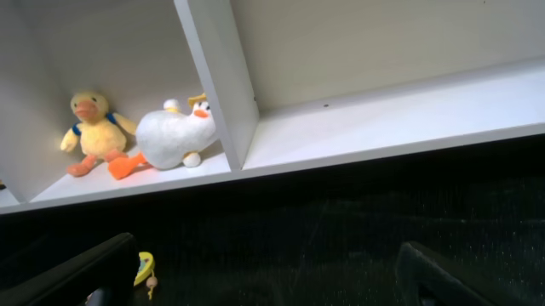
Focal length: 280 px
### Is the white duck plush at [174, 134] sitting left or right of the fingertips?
left

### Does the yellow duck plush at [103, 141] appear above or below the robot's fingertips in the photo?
above

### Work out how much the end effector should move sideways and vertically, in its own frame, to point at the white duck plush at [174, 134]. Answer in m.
left: 0.12 meters and down: 0.07 meters

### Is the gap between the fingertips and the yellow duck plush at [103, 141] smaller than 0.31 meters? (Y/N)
N

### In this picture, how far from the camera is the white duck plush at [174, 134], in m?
0.34 meters

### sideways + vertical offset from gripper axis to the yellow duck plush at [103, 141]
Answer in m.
left: 0.27 meters and down: 0.11 meters

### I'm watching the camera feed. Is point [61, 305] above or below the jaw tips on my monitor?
below

